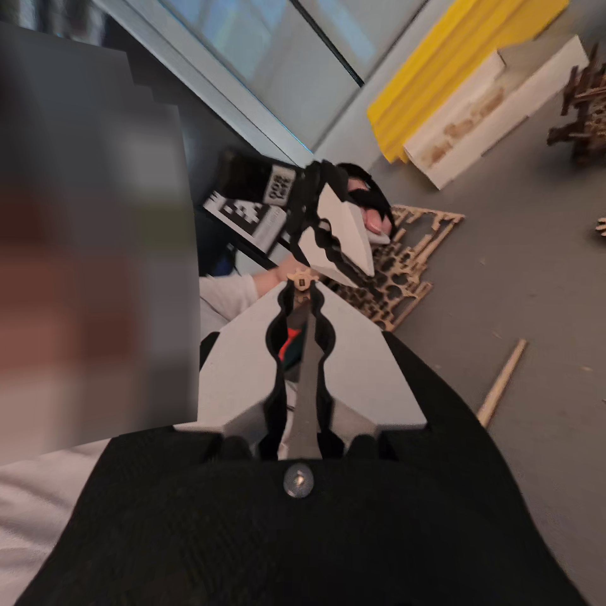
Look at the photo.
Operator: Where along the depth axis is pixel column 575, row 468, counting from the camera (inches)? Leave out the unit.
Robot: 4.9
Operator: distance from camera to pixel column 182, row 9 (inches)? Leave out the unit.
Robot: 85.4
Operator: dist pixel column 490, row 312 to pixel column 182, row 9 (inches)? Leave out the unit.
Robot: 134.0
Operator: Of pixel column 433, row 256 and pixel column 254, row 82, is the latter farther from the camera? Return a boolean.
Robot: true
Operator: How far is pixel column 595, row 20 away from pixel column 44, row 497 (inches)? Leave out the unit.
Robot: 29.8
